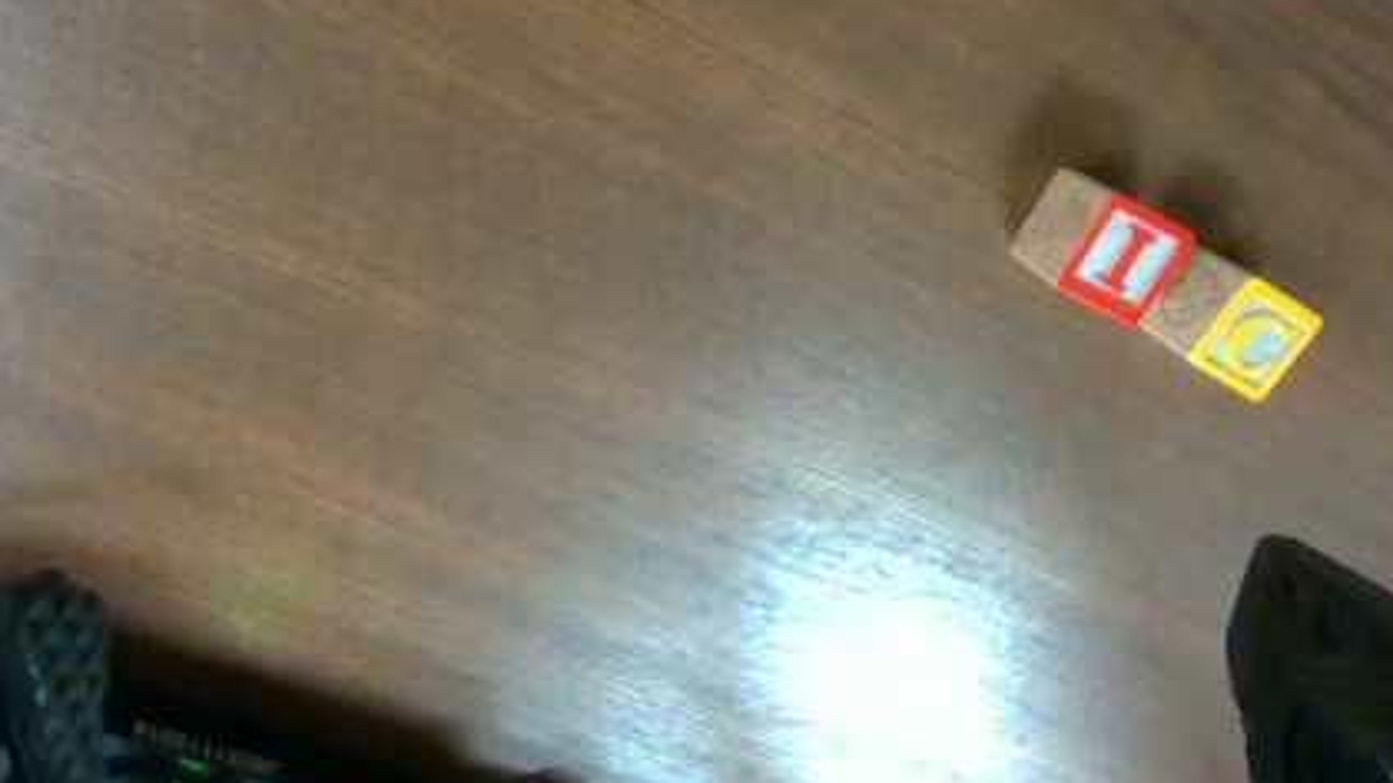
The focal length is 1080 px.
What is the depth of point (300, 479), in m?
0.325
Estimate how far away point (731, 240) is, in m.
0.313
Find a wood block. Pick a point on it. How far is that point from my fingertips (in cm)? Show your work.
Where the fingertips would meet: at (623, 625), depth ~ 9.5 cm
Wood block: at (1225, 320), depth ~ 29.7 cm
Forward = object depth - fingertip depth = 29.7 - 9.5 = 20.2 cm
Right of the fingertips ~ 16.4 cm
Down from the fingertips ~ -1.3 cm
Straight-line distance = sqrt(forward**2 + right**2 + down**2) = sqrt(20.2**2 + 16.4**2 + (-1.3)**2) = 26.1 cm
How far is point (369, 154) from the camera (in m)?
0.296
